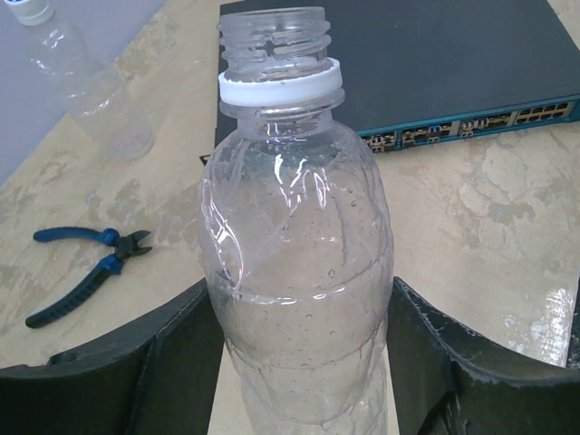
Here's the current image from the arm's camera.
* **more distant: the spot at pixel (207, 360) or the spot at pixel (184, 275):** The spot at pixel (184, 275).
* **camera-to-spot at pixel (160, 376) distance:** 0.094 metres.
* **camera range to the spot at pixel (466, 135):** 0.444 metres.
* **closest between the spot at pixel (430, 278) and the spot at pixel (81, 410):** The spot at pixel (81, 410).
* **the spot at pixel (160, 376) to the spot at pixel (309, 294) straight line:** 0.040 metres.
